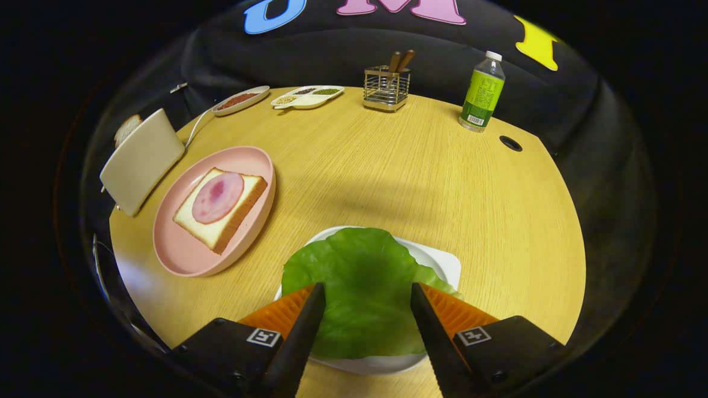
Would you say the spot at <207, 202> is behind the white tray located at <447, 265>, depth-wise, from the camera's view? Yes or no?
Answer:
yes
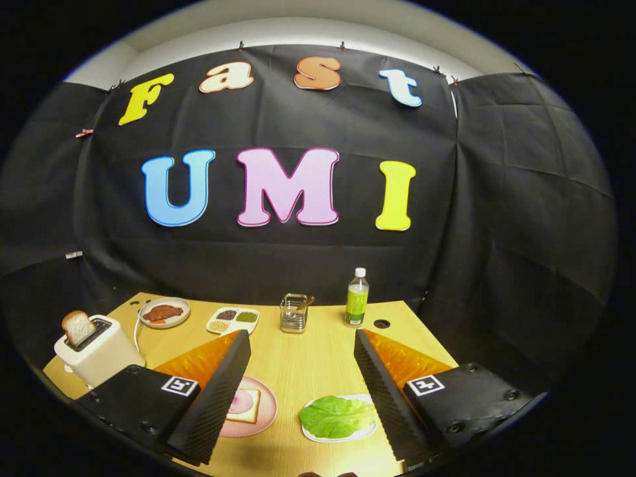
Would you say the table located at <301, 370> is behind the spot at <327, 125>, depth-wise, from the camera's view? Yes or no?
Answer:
no
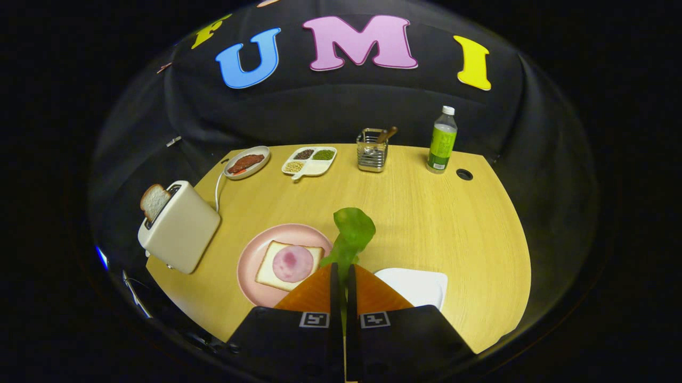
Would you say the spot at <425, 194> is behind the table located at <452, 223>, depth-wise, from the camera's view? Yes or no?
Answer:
yes
